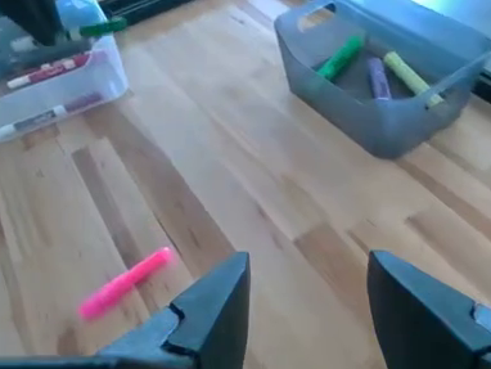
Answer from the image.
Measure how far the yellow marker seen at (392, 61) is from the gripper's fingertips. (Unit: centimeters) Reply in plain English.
From the fingertips, the distance to the yellow marker seen at (392, 61) comes to 42.9 cm.
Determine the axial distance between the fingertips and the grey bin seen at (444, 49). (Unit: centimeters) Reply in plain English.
In the gripper's forward direction, the gap from the tips to the grey bin seen at (444, 49) measures 37.8 cm.
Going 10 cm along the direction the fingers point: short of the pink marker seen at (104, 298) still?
yes
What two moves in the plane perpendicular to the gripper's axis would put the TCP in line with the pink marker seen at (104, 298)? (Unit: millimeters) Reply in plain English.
The alignment correction needed for the pink marker seen at (104, 298) in the gripper frame is 151 mm left and 145 mm down.
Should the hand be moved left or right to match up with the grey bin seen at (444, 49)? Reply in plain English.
To reach the grey bin seen at (444, 49), the hand has to go right.
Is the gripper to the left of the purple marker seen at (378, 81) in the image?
yes
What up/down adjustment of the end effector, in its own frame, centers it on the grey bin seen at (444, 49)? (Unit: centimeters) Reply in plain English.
For the arm to point straight at the grey bin seen at (444, 49), its up/down shift in the end effector's frame is 4.7 cm up.
